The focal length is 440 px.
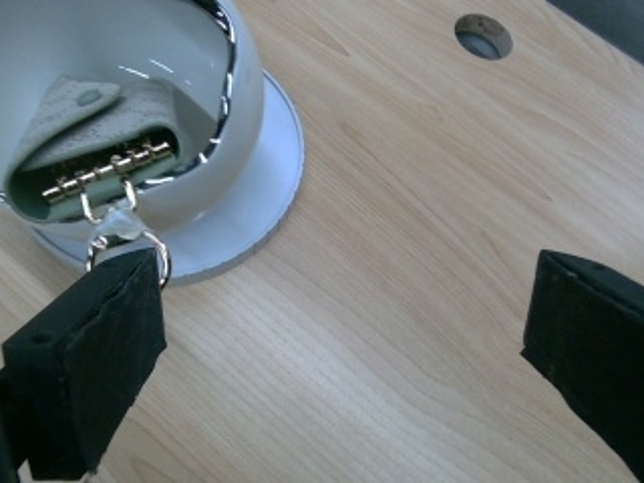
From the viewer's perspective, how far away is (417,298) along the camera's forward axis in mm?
258

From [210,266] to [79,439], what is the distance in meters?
0.17

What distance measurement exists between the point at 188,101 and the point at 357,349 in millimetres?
154

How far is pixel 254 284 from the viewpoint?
243 millimetres

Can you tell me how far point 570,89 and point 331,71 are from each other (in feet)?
0.64

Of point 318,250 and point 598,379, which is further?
point 318,250

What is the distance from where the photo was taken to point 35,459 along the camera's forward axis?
6.3 cm

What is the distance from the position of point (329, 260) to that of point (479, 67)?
0.20 meters

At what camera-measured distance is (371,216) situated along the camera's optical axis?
0.897 ft

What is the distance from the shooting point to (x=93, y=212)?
15.5 cm

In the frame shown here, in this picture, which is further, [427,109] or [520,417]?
[427,109]

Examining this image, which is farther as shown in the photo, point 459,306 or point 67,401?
point 459,306

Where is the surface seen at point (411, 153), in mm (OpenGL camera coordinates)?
(60, 59, -297)

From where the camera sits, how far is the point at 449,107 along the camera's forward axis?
0.32 meters

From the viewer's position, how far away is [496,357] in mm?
253

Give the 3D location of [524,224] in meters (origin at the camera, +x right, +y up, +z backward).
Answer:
(0.133, 0.011, -0.292)

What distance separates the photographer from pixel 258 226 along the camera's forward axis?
0.24 m

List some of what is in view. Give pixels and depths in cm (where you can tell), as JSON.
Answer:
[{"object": "pale key case", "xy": [95, 135], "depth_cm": 15.7}, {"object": "metal ring", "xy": [127, 242]}]
